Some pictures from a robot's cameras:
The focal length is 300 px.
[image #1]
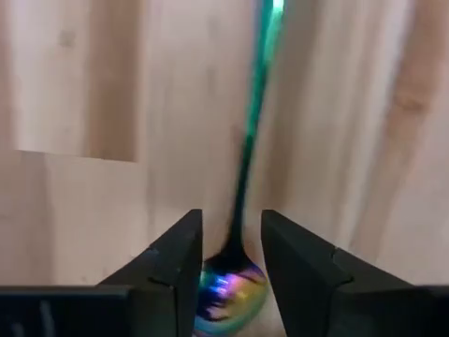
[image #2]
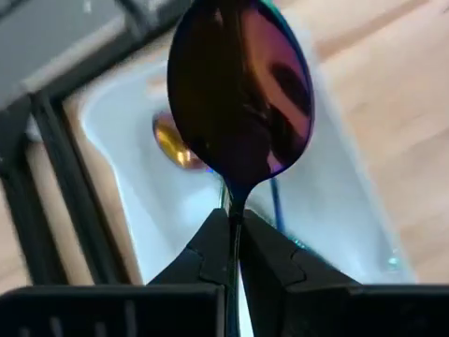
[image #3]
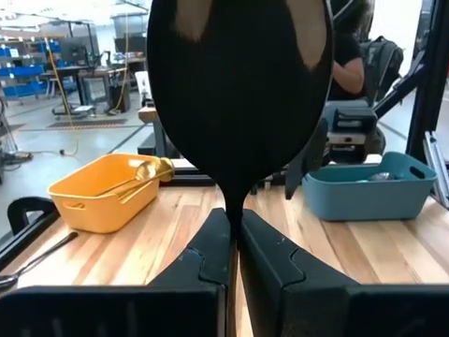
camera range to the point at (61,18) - 472 cm
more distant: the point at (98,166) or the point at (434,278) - the point at (98,166)
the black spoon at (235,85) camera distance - 9 cm
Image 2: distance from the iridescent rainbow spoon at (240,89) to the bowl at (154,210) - 15 cm
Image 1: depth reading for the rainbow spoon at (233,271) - 12 cm
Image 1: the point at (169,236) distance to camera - 8 cm
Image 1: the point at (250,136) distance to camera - 11 cm
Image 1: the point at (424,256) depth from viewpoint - 13 cm
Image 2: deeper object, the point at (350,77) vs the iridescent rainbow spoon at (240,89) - the point at (350,77)
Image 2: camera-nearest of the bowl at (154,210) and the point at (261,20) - the point at (261,20)
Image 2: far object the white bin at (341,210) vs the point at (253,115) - the white bin at (341,210)
